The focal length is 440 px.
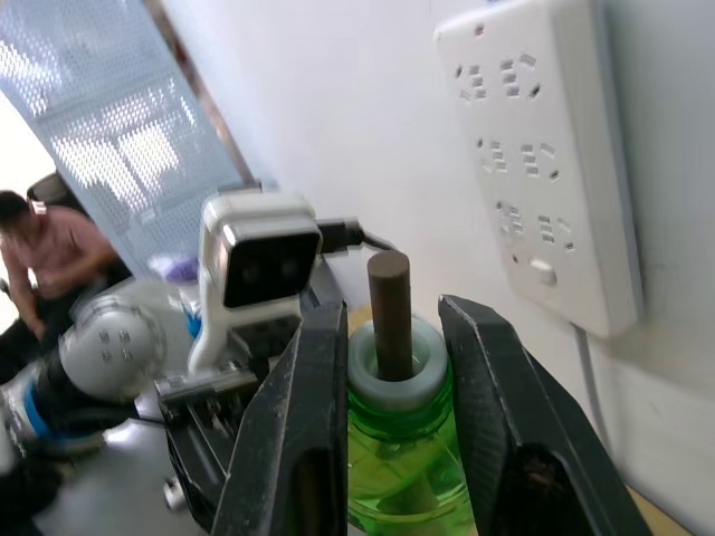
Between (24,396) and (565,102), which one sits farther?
(24,396)

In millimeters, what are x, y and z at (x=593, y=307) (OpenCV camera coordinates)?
(123, 21, 228)

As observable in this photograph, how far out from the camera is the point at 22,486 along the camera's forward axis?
304 mm

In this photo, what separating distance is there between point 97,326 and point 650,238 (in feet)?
0.997

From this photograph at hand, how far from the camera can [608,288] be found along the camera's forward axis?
0.709ft

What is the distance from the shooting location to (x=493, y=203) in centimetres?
26.0

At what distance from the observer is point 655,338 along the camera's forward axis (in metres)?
0.240

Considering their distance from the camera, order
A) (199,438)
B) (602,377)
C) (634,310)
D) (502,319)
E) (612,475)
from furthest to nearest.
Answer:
(602,377), (634,310), (199,438), (502,319), (612,475)

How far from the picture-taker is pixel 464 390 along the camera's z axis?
0.080 meters

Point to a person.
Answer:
(45, 250)

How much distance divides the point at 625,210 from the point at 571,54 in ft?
0.246

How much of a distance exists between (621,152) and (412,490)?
170mm

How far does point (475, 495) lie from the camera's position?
0.072 metres

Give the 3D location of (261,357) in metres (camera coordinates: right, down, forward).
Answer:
(-0.041, 0.038, 0.184)

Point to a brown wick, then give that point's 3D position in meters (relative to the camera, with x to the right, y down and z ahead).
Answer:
[388,298], at (0.005, 0.006, 0.078)

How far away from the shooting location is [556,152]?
0.193 meters

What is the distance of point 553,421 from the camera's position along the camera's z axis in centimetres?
6.3

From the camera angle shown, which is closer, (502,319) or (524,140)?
(502,319)

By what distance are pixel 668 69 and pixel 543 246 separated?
3.89 inches
